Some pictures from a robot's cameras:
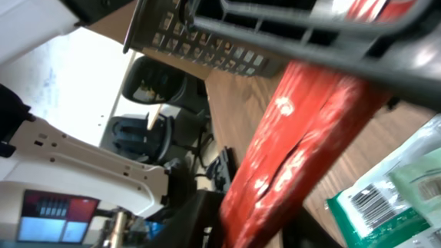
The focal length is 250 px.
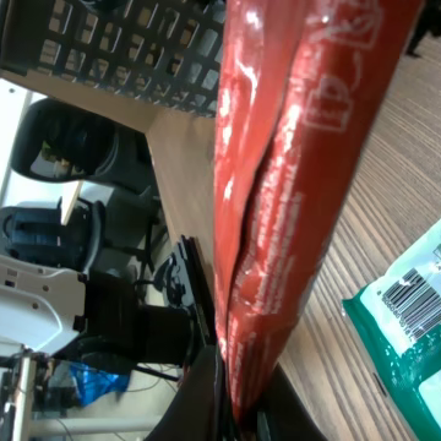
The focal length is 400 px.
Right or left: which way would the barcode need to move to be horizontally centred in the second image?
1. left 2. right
1

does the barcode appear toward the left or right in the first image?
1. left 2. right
2

